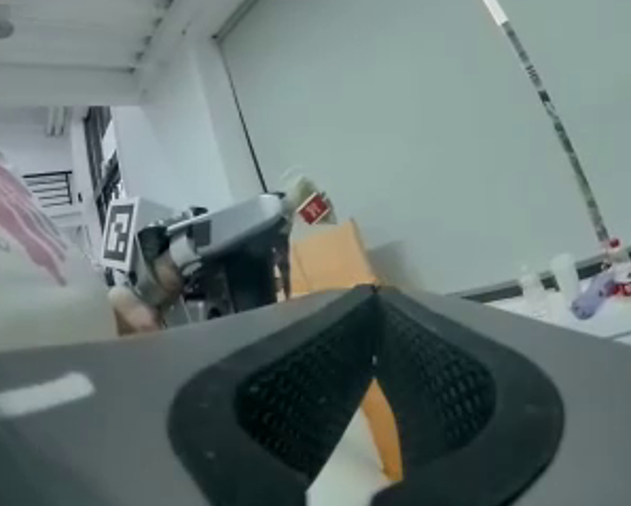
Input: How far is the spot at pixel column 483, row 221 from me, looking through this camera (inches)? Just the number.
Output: 48.2
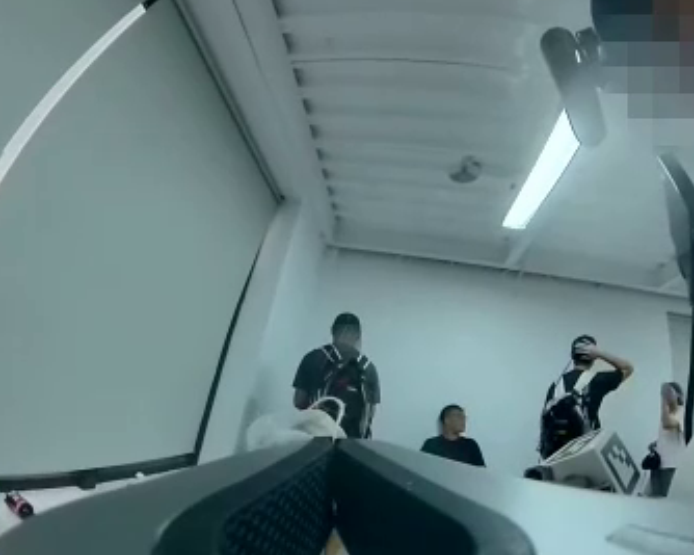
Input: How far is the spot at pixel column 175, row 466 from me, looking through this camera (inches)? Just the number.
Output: 66.5
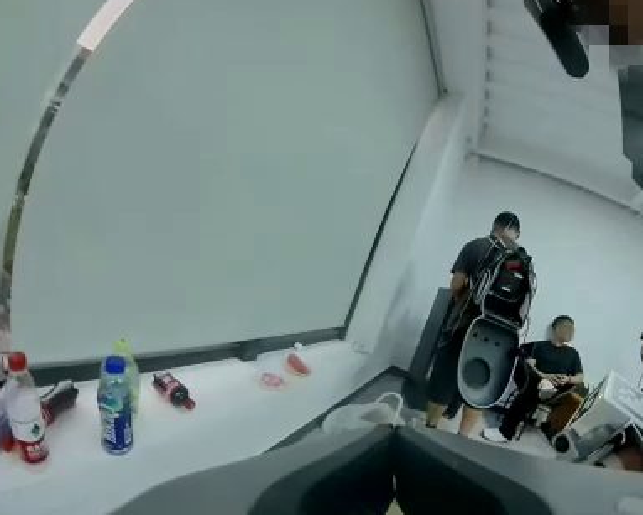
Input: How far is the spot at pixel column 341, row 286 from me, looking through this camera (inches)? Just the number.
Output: 65.1
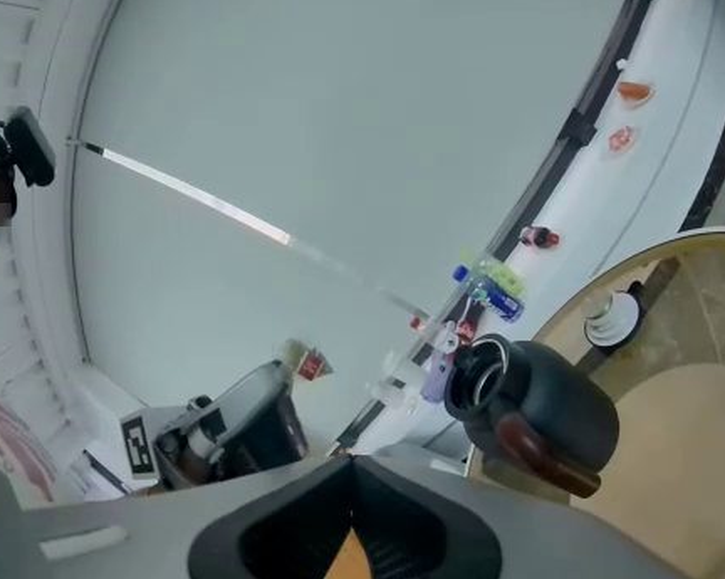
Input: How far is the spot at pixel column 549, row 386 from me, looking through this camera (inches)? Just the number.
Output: 7.3
